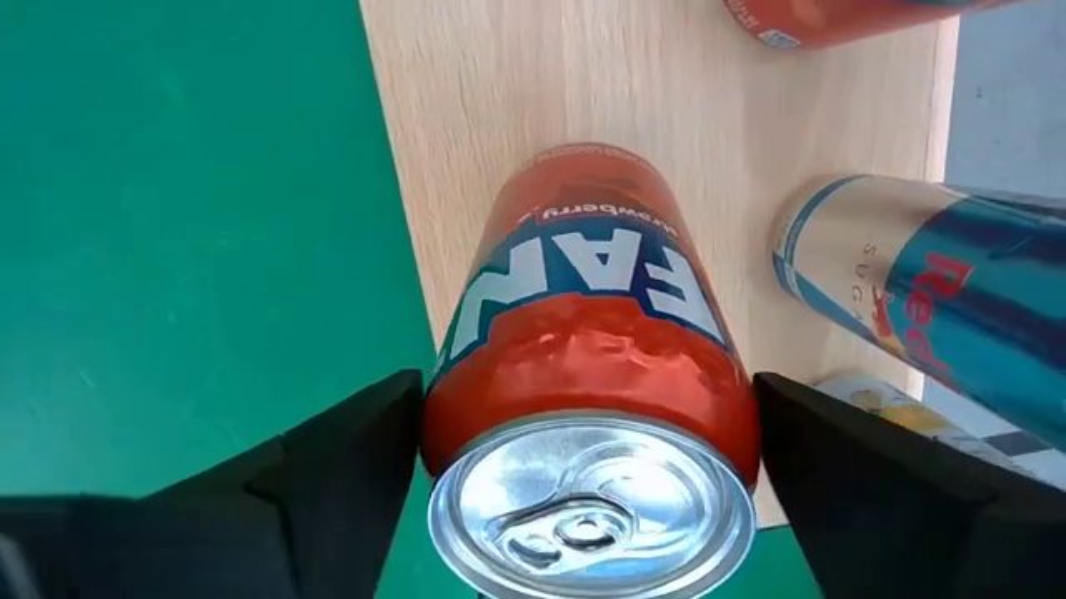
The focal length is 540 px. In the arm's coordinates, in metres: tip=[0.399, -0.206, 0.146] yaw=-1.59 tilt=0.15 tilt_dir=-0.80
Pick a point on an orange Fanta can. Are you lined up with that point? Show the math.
Orange Fanta can: pixel (585, 373)
Spot straight below the gripper: (590, 394)
Error right in the image ≈ -0.006 m
Error up in the image ≈ 0.017 m
Image right, in the arm's axes = (cos(yaw), sin(yaw)) = (cos(-1.59), sin(-1.59)) = (-0.019, -1.000)
Image up, in the arm's axes = (-sin(yaw), cos(yaw)) = (1.000, -0.019)
Move = error right × image right + error up × image up = -0.006 × (-0.019, -1.000) + 0.017 × (1.000, -0.019) = (0.017, 0.006) m
Goal = tip + move = (0.399, -0.206) + (0.017, 0.006) = (0.416, -0.200) m
Distance to move = √(0.017² + 0.006²) = 0.018 m
Lined up (within 0.02 m)? 0.018 < 0.02, so yes
